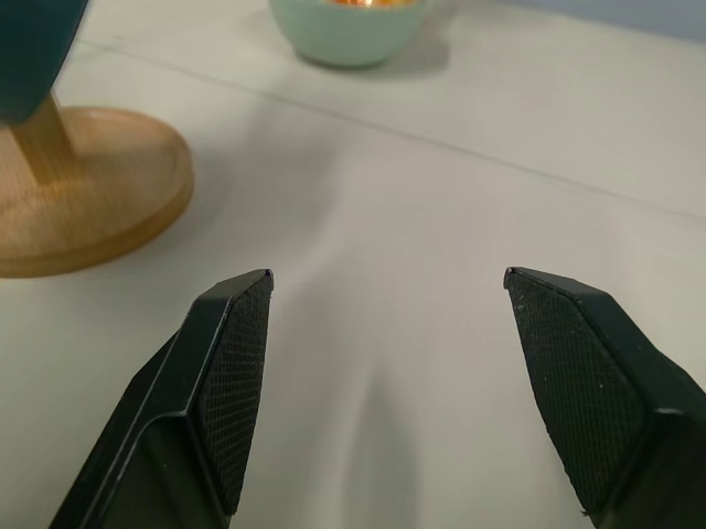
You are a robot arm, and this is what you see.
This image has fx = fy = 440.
A string stretched from pixel (264, 322) to pixel (204, 371) would measure 3.4 cm.
The estimated depth of pixel (264, 322) from the camera is 9.5 cm.
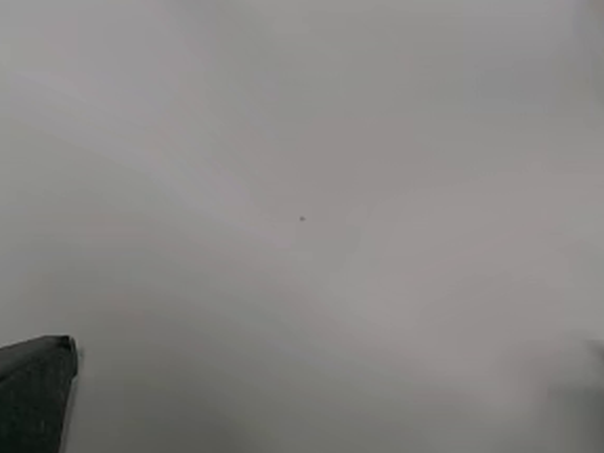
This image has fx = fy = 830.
A string stretched from pixel (584, 34) to pixel (386, 403) would measure 11.4 cm.
The estimated depth of pixel (386, 403) from the camera is 10.6 cm.
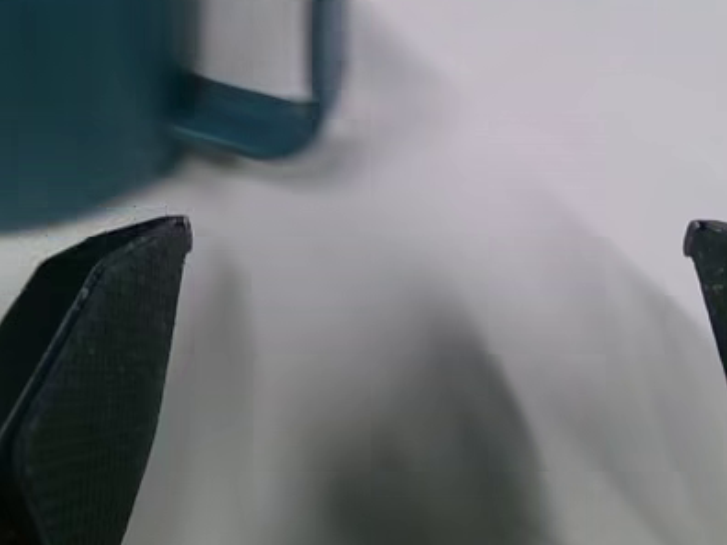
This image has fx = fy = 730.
A string stretched from pixel (164, 155) to pixel (573, 366) would measure 8.6 cm.
The estimated depth of pixel (283, 221) from the camera is 14.0 cm.
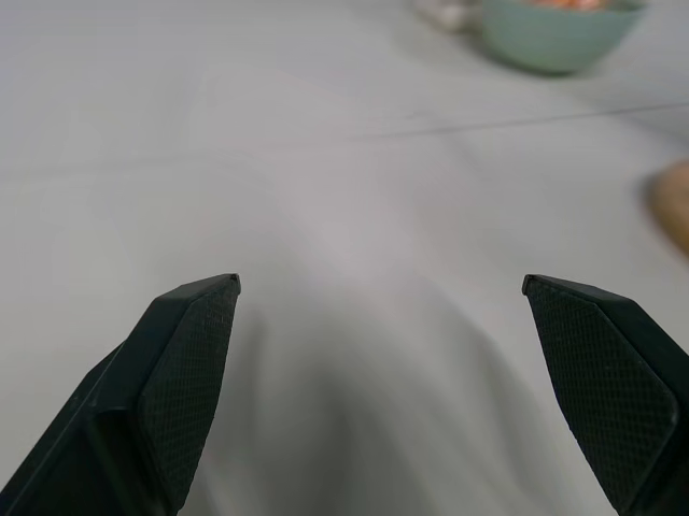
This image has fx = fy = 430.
A string stretched from pixel (497, 493) to pixel (356, 443) would measure 4.1 cm.
The estimated depth of pixel (488, 375) from the camera is 14.2 cm.
